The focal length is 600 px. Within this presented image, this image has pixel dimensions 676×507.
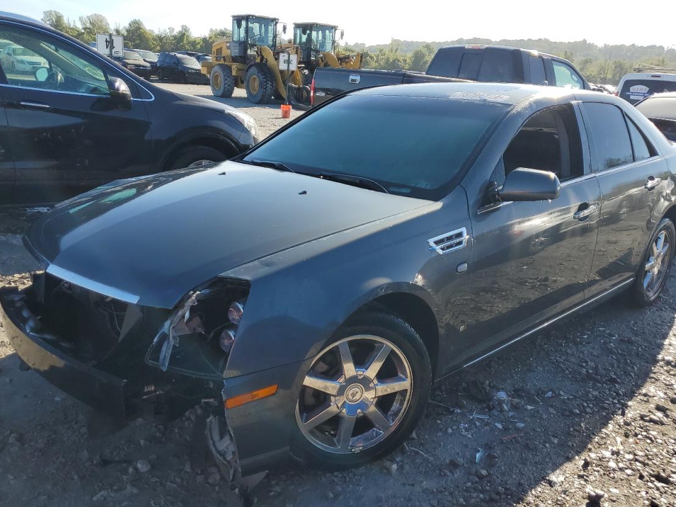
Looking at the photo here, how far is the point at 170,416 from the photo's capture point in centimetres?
222

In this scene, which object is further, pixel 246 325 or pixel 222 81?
pixel 222 81

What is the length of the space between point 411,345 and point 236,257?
2.86 feet

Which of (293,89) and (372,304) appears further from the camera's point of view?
(293,89)

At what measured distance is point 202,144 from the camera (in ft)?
19.6

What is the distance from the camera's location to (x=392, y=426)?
2.70m

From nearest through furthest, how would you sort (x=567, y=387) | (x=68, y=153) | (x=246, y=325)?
(x=246, y=325)
(x=567, y=387)
(x=68, y=153)

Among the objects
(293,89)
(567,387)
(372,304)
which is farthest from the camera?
(293,89)

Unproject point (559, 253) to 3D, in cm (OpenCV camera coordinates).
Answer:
(126, 0, 342)

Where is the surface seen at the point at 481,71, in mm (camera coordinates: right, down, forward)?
(2490, -3144, 10461)

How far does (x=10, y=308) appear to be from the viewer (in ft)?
8.96

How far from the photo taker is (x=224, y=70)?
22565 millimetres

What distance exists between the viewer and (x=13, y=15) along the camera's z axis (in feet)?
16.9

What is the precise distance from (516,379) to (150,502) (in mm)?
2209

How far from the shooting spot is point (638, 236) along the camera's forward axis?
13.9ft

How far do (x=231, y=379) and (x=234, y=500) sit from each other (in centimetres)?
67

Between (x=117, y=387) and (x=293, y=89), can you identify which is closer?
(x=117, y=387)

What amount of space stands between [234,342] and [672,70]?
1746cm

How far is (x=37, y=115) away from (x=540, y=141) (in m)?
4.04

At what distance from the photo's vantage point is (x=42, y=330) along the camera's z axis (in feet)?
8.47

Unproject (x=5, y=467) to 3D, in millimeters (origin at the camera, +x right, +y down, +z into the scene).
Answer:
(-1425, 918, 2556)

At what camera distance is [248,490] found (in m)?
2.37

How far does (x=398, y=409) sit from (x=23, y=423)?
1.78 meters
